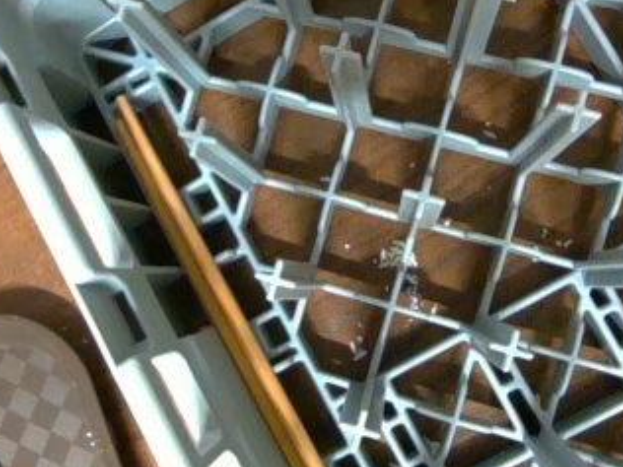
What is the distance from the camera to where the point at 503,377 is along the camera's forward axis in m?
0.265

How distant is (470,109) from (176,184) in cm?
13.6

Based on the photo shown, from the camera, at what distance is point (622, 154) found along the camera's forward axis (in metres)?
0.262

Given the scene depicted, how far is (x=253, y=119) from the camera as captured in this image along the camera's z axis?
29.9 cm

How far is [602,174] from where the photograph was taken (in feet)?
0.857

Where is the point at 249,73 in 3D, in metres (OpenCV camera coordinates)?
(-0.029, -0.073, 0.301)

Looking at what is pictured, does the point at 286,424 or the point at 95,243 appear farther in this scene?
the point at 286,424

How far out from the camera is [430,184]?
0.269 m

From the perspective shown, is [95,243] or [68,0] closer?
[95,243]

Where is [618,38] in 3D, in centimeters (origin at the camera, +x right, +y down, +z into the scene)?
(13.2, -8.3, 27.8)

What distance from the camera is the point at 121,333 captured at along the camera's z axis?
8.10 inches

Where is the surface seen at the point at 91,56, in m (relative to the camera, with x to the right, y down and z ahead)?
(-0.102, -0.082, 0.302)

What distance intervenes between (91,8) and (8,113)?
0.096 m

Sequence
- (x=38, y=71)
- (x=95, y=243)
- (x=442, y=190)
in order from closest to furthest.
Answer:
(x=95, y=243), (x=38, y=71), (x=442, y=190)

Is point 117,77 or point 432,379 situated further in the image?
point 117,77

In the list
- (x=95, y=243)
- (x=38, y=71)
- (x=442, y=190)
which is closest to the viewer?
(x=95, y=243)

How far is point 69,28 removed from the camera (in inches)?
11.23

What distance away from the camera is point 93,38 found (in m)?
0.300

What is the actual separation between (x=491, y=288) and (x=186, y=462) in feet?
0.479

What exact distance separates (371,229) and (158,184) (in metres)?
0.096

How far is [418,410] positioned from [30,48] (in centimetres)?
21.5

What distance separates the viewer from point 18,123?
0.214m

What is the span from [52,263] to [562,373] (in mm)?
238
